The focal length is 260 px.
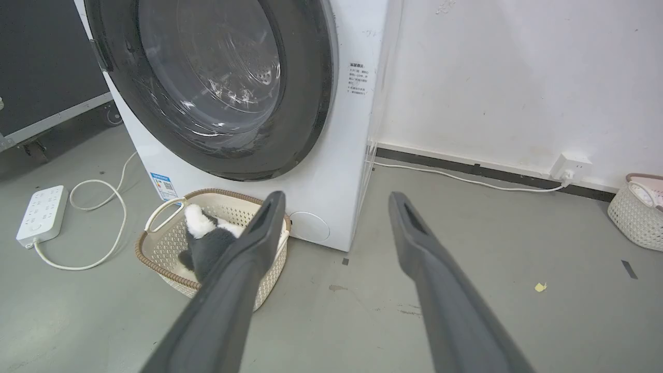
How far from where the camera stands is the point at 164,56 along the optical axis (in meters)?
0.507

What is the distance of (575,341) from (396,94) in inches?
32.68

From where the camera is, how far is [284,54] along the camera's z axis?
380mm

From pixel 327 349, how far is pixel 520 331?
17.25 inches

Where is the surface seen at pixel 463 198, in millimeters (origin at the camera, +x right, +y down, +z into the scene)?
(478, 53, 899)

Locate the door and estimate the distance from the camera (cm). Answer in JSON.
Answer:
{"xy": [207, 78], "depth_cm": 52.5}

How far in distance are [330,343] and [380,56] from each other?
0.552m

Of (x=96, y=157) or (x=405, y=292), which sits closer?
(x=405, y=292)

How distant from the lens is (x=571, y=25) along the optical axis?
65.6 cm

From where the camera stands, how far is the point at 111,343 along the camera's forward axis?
1.630ft

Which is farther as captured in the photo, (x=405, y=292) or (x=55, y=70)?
(x=55, y=70)

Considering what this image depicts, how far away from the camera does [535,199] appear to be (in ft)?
2.955

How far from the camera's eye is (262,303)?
0.584 metres

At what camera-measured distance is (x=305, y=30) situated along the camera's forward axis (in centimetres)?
34.7

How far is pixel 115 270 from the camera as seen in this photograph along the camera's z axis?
0.625m

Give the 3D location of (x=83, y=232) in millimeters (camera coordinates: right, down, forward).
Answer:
(-719, 146, 711)

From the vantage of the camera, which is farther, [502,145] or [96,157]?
[96,157]

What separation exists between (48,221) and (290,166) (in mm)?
800
